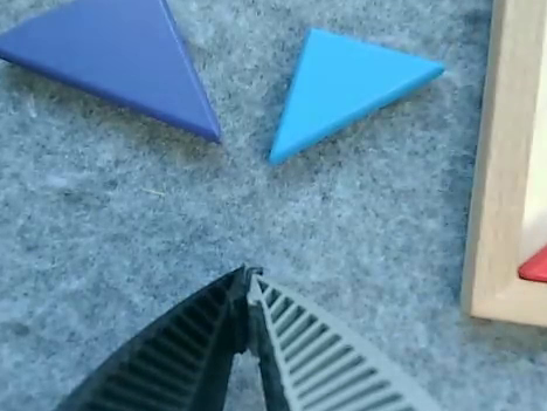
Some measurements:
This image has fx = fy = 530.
camera depth of the spot at pixel (235, 28): 138 millimetres.
the spot at pixel (531, 132) camera range: 126 millimetres.
the spot at pixel (540, 275) depth (from camera): 121 millimetres.
the spot at pixel (235, 28)–the spot at pixel (531, 132) distance: 77 millimetres.
the spot at pixel (494, 183) depth value: 123 millimetres.
depth of the spot at pixel (53, 189): 138 millimetres.
the spot at pixel (385, 168) to the spot at pixel (235, 42) straight line: 50 millimetres.
depth reading for the spot at pixel (385, 168): 133 millimetres.
